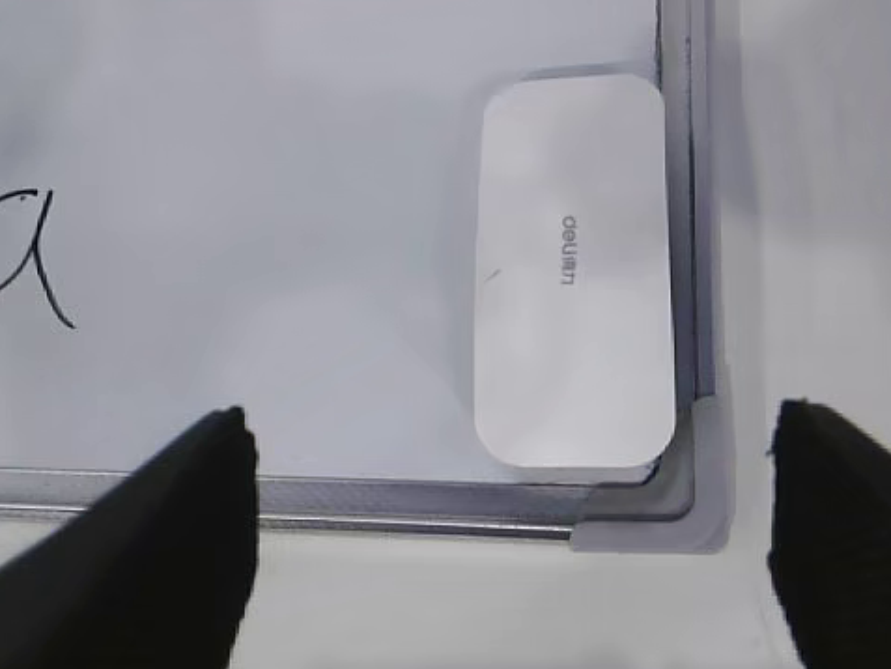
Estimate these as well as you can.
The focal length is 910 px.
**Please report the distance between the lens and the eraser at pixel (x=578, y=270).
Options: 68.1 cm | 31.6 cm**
31.6 cm

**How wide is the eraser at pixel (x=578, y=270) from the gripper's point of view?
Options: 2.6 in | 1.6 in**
2.6 in

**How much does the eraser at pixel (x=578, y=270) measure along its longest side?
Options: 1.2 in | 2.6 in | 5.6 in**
5.6 in

